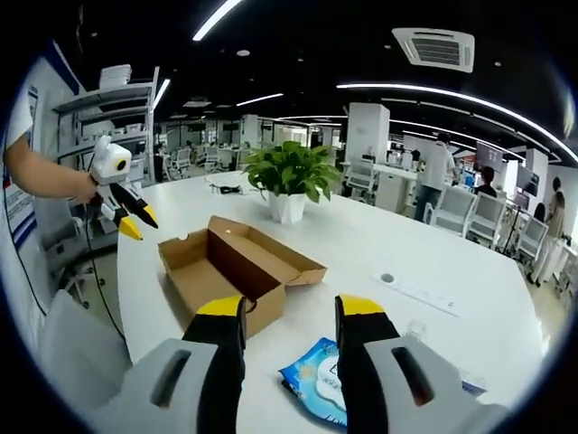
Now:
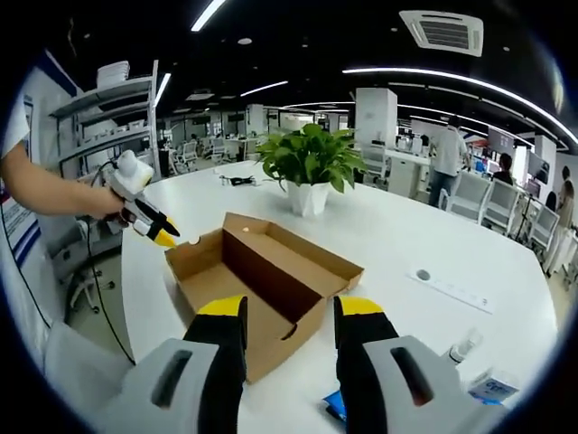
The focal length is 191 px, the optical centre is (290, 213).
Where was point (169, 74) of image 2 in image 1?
[168, 80]
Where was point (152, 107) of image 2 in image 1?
[150, 111]
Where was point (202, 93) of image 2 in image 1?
[199, 101]
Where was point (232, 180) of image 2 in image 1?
[221, 188]
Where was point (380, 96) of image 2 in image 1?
[372, 111]
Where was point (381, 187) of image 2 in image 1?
[368, 201]
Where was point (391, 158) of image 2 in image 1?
[380, 173]
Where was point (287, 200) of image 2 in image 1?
[268, 208]
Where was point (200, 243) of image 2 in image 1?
[188, 240]
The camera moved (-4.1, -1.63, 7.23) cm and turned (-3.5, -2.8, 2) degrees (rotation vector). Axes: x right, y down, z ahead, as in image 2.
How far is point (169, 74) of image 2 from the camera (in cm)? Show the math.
In image 1: (168, 80)
Lens distortion: too large to triangulate
Estimated depth ≈ 256.3 cm
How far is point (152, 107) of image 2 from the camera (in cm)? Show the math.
In image 1: (150, 111)
Lens distortion: too large to triangulate
Estimated depth ≈ 141.5 cm
